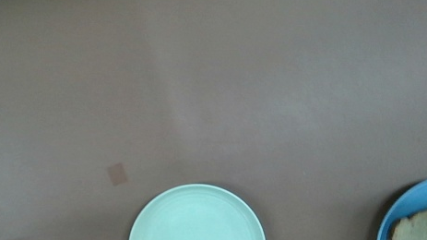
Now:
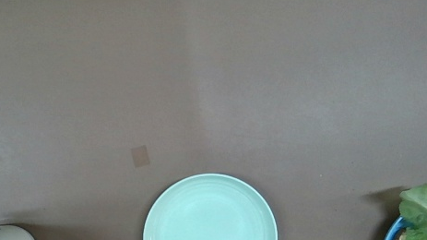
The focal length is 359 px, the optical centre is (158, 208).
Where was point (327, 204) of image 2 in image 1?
[315, 202]
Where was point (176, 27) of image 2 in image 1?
[138, 40]
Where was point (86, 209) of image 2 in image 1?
[69, 233]
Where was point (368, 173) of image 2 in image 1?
[353, 165]
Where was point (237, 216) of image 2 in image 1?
[222, 224]
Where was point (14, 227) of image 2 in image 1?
out of view
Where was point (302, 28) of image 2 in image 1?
[267, 25]
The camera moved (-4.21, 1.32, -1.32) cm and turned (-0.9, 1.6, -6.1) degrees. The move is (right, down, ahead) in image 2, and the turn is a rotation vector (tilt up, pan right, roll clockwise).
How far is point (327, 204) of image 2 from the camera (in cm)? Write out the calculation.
In image 1: (315, 202)
Lens distortion: small
Without the rotation = (315, 202) rotated by (0.9, -1.6, 6.1) degrees = (303, 212)
Parallax in x = 303 - 327 = -24 px
Pixels from centre = 303 - 158 = 145 px
Depth = (focal length * move right - pixels from centre * move ahead) / parallax = (359 * (-4.21) - 145 * (-1.32)) / (-24) = (-1511.39 - (-191.4)) / (-24) = -1319.99 / (-24) = 55.0 cm
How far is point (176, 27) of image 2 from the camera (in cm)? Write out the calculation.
In image 1: (138, 40)
Lens distortion: small
Without the rotation = (138, 40) rotated by (0.9, -1.6, 6.1) degrees = (146, 31)
Parallax in x = 146 - 176 = -30 px
Pixels from centre = 146 - 158 = -12 px
Depth = (focal length * move right - pixels from centre * move ahead) / parallax = (359 * (-4.21) - (-12) * (-1.32)) / (-30) = (-1511.39 - 15.84) / (-30) = -1527.23 / (-30) = 50.9 cm
